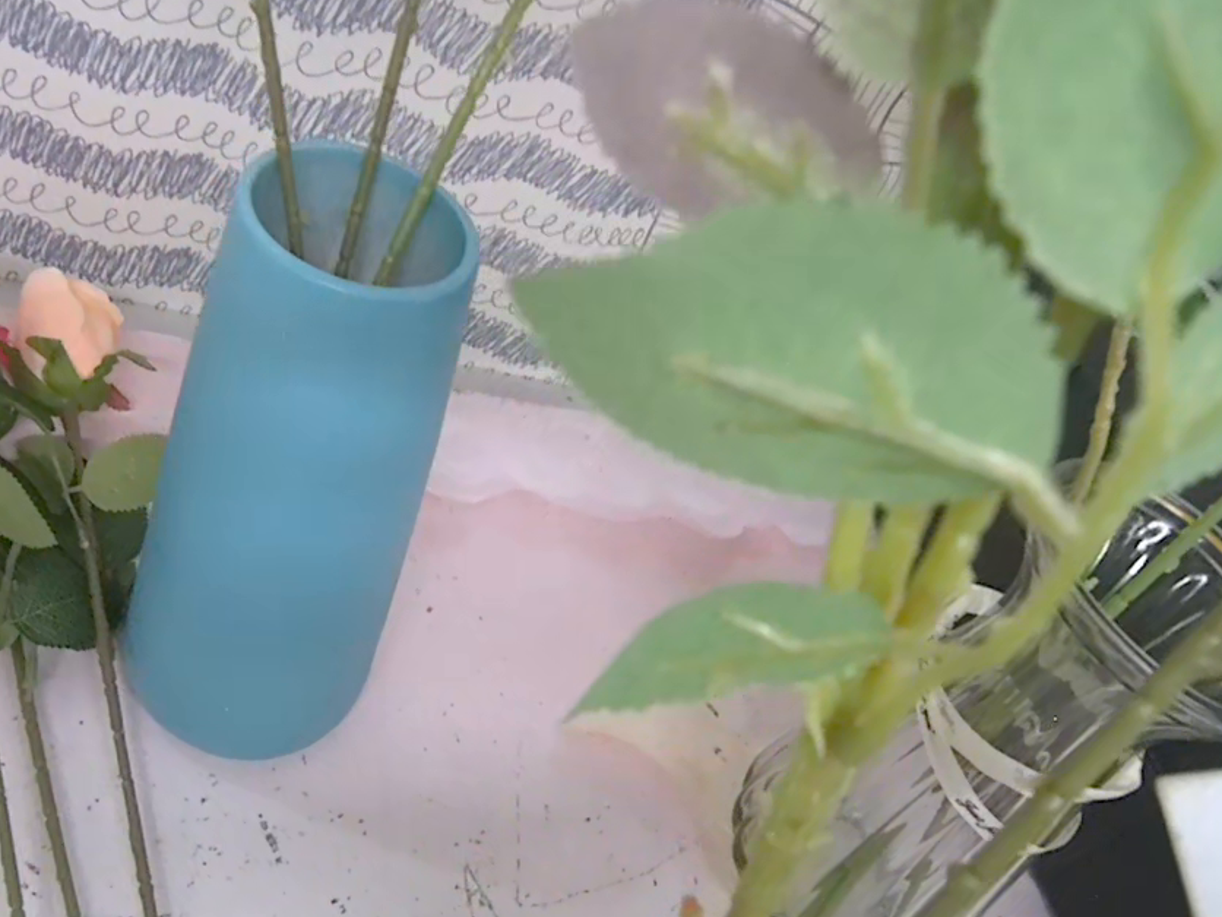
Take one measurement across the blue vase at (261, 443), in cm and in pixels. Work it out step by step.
Physical size ≈ 7.9 cm
Edge pixels: (172, 420), (423, 486)
Size in the image = √((423 - 172)² + (486 - 420)²) = 260 px
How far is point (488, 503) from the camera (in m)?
0.530
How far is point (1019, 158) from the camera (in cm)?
6.5
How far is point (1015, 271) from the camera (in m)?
0.070
